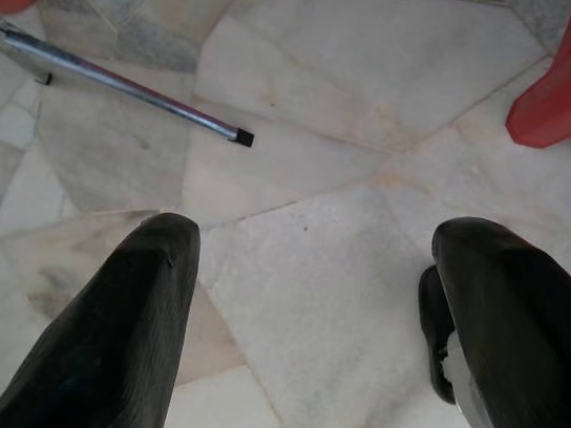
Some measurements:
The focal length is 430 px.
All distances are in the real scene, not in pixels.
How far off is point 424,59 from point 7,28? Tell me briefly.
I get 547 mm.

Estimate how far from the lens point 424,59 is. Tell me briefly.
Its depth is about 651 mm.

So is point 7,28 further from the camera than 300 mm, would you say?
yes

